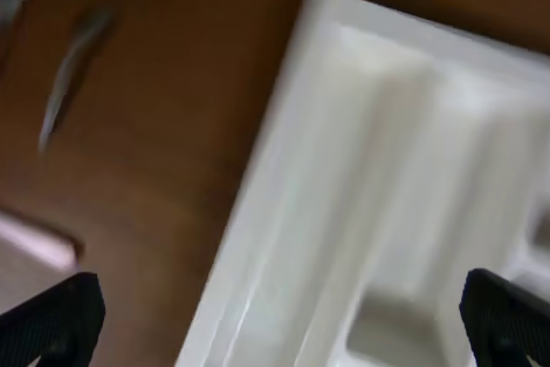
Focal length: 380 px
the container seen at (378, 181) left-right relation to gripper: right
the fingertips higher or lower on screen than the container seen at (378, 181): lower
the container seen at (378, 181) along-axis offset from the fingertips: 18.2 centimeters
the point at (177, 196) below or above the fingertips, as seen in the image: above
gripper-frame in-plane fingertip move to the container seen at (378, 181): 7.1 centimeters right; 7.2 centimeters down
